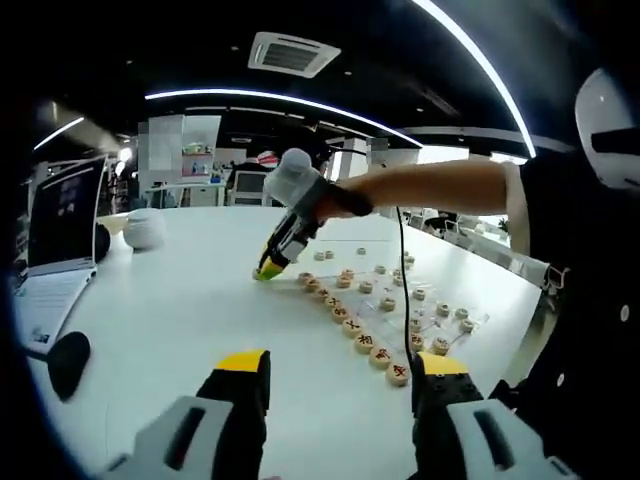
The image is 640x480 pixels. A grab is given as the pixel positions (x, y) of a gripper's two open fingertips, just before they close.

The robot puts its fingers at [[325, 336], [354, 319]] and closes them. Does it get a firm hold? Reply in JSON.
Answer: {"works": false, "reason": "slips"}

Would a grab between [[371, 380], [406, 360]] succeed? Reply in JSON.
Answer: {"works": true}

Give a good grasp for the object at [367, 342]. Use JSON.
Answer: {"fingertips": [[356, 359], [384, 346]]}

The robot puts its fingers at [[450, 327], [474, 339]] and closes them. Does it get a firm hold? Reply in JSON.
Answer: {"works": false, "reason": "misses"}

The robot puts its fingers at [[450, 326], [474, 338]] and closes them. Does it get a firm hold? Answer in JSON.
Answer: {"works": false, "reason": "misses"}

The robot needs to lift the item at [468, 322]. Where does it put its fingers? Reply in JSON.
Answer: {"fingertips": [[454, 321], [477, 333]]}

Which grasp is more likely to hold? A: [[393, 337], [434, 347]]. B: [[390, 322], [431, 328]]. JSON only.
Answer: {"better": "B", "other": "blocked"}

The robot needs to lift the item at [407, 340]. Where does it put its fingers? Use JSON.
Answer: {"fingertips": [[390, 324], [432, 330]]}

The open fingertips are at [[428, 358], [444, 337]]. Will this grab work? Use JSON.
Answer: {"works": true}

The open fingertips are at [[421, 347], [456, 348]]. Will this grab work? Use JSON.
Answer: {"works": false, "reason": "blocked"}

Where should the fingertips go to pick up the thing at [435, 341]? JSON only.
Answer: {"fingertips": [[436, 361], [441, 335]]}

